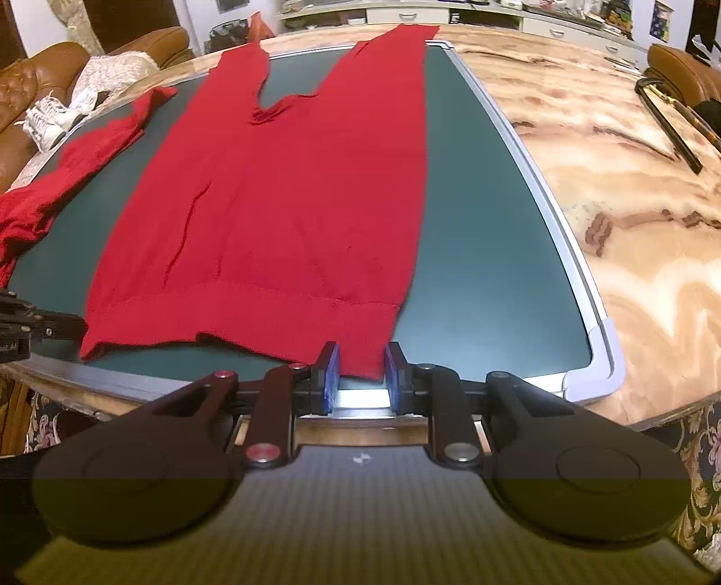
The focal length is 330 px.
Out of the surface at (586, 158) and the surface at (133, 389), which one is the farther away? Reply in plain English.

My answer is the surface at (586, 158).

What's the distance to the surface at (81, 261) from the camera position? Reply in plain English.

Roughly 25.0 cm.

Which sits in front relative to the camera, the surface at (602, 99) or the surface at (504, 281)? Reply in plain English.

I'd say the surface at (504, 281).

Please compare the surface at (531, 285) and the surface at (514, 82) and say which is nearer to the camera. Reply in plain English.

The surface at (531, 285).

How far would I have to move to get from the surface at (133, 389) to the surface at (504, 281) in a straight line? Reply in plain English.

They're about 24.7 cm apart.

